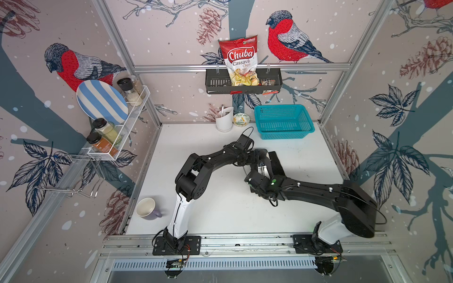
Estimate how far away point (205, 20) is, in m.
0.81
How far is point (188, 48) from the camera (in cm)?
89.4
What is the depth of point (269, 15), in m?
0.80
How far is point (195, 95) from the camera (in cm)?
113.0
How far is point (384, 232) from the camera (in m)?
0.78
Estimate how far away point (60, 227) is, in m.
0.58
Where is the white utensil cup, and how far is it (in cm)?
(224, 123), 113.0 cm
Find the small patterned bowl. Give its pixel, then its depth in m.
(240, 119), 1.236 m
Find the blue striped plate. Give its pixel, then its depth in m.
(96, 99), 0.711 m
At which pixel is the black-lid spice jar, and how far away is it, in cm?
(125, 85), 79.9 cm
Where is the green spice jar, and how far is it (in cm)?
(107, 130), 65.8 cm
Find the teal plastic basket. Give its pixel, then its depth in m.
(273, 121), 1.237 m
